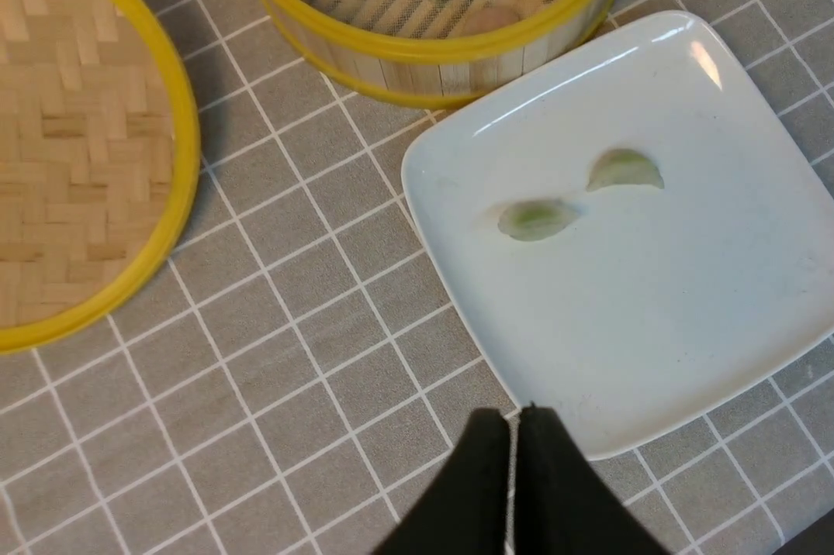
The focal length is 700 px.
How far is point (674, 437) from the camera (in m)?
0.42
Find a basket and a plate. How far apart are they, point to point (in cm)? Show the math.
Basket: pixel (408, 60), depth ≈ 40.7 cm
Plate: pixel (636, 315), depth ≈ 43.7 cm
Offset in the image plane ≈ 20.4 cm
Depth offset = 43.7 - 40.7 = 3.0 cm
Total distance = √(offset in the image plane² + depth offset²) = √(20.4² + 3.0²) = 20.6 cm
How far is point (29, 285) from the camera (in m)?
0.43
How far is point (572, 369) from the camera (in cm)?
42.8
